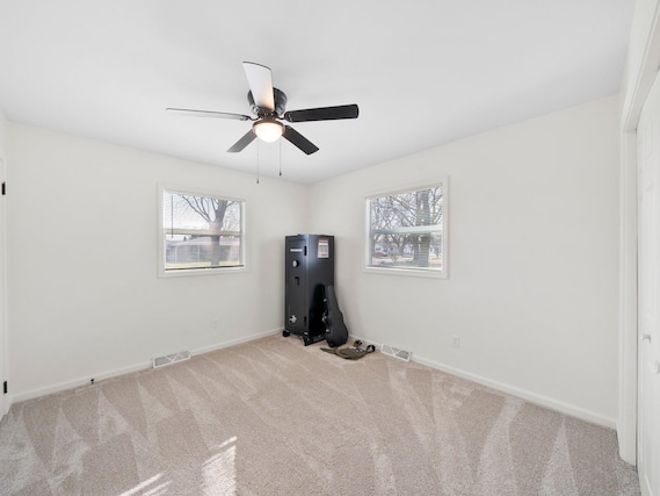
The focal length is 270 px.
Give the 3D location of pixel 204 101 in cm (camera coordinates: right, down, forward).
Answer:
(-93, -108, 199)

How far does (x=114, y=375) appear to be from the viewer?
2707mm

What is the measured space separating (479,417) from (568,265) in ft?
4.54

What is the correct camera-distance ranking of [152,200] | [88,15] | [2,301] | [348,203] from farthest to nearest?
1. [348,203]
2. [152,200]
3. [2,301]
4. [88,15]

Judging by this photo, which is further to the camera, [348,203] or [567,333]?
[348,203]

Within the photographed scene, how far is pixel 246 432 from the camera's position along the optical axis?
1952mm

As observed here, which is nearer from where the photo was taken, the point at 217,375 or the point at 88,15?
the point at 88,15

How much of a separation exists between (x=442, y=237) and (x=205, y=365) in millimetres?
2965

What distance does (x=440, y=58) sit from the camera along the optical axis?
163 centimetres

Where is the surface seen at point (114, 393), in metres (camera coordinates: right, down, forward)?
(-1.96, 1.31, 2.40)

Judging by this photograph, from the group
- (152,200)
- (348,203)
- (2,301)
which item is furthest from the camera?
(348,203)

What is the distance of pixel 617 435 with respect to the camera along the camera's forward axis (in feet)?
6.48

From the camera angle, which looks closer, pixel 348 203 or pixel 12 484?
pixel 12 484

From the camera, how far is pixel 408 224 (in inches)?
137

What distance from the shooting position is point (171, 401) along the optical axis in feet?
7.54

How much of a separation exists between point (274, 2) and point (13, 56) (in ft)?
5.15

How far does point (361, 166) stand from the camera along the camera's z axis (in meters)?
3.74

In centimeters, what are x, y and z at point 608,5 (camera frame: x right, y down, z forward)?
(125, -110, 131)

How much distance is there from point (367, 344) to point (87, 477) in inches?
114

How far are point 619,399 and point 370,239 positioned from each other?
261cm

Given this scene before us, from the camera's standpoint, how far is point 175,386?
2.55m

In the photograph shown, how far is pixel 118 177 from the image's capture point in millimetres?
2768

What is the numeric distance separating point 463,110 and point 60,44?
2654 mm
